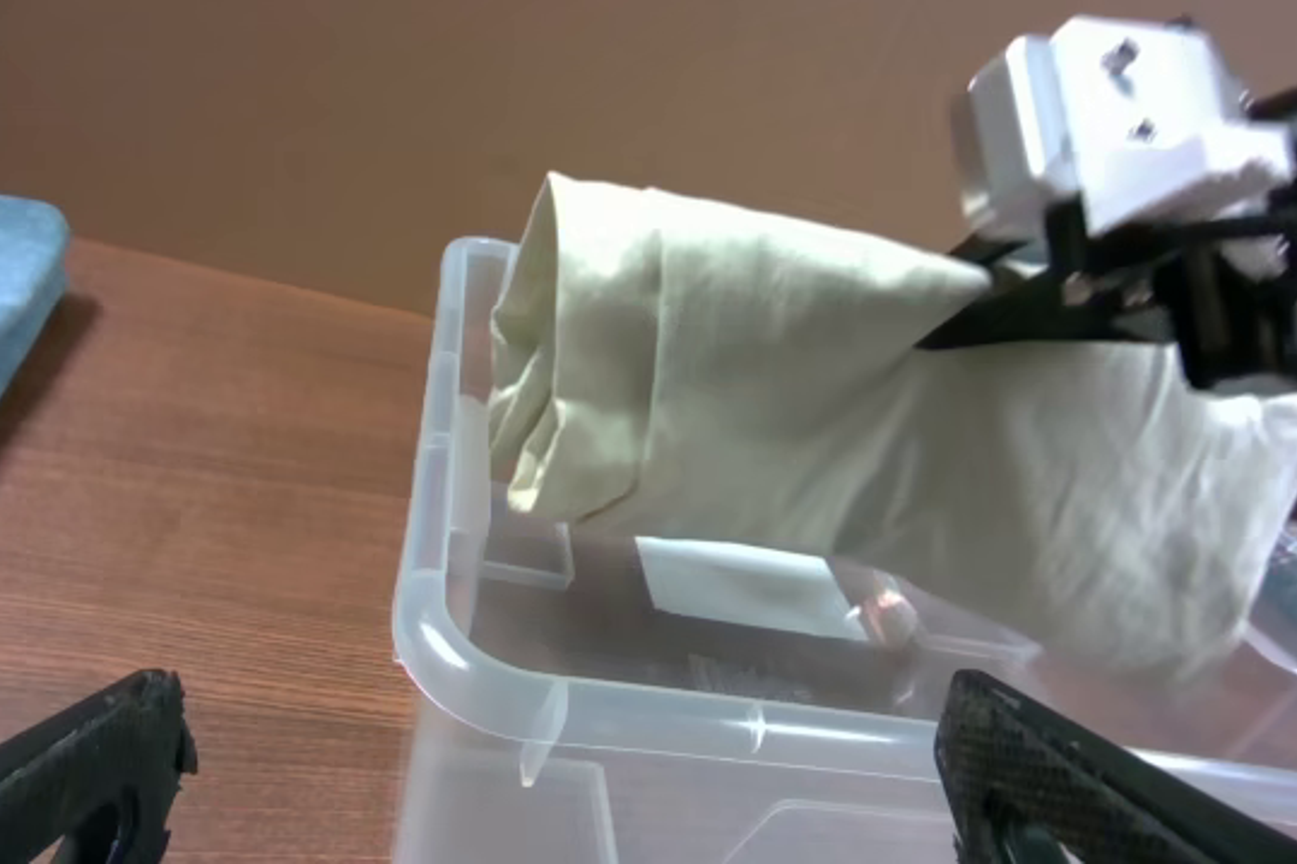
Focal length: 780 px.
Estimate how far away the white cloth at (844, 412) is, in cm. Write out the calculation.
True size ≈ 30.1 cm
Edge pixels: (495, 319), (1278, 529)
Apparent size = √((1278 - 495)² + (529 - 319)²) = 811 px
Depth = focal length × true size / apparent size = 780 × 30.1 / 811 = 28.9 cm
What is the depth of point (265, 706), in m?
0.283
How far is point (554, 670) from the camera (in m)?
0.331
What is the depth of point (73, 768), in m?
0.074
